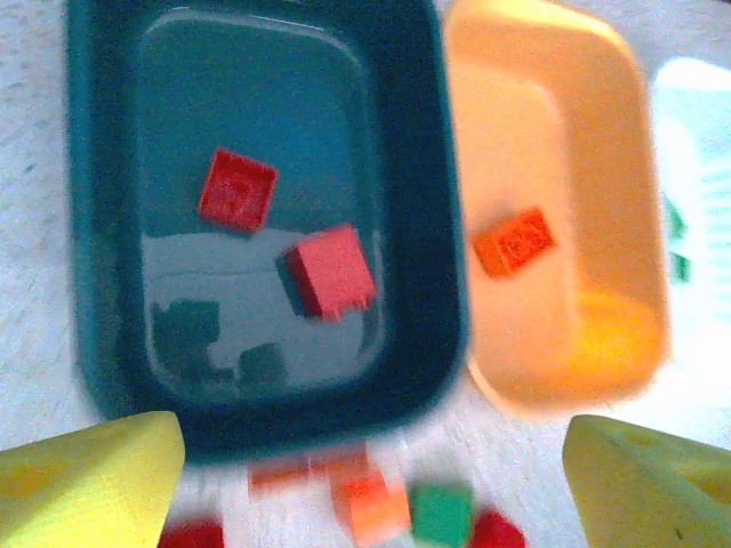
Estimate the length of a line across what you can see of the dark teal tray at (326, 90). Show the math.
Actual size: about 16.4 cm
Edges: (73, 230), (459, 220)
Apparent size = sqrt((459 - 73)^2 + (230 - 220)^2) = 386 px
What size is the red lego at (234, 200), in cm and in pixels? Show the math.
Actual size: about 3.6 cm
Edges: (227, 225), (248, 159)
Apparent size = sqrt((248 - 227)^2 + (225 - 159)^2) = 69 px
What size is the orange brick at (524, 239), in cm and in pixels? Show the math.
Actual size: about 5.3 cm
Edges: (480, 262), (549, 227)
Apparent size = sqrt((549 - 480)^2 + (262 - 227)^2) = 77 px
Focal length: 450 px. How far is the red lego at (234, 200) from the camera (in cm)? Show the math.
Depth = focal length * actual size / apparent size = 450 * 3.6 / 69 = 23.5 cm
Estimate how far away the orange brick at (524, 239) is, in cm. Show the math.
Depth = focal length * actual size / apparent size = 450 * 5.3 / 77 = 31.0 cm
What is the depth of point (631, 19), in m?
0.400
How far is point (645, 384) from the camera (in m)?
0.266
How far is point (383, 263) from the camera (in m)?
0.268
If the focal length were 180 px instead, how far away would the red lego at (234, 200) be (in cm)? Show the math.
Depth = focal length * actual size / apparent size = 180 * 3.6 / 69 = 9.4 cm
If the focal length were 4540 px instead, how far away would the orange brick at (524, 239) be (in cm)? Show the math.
Depth = focal length * actual size / apparent size = 4540 * 5.3 / 77 = 312.5 cm
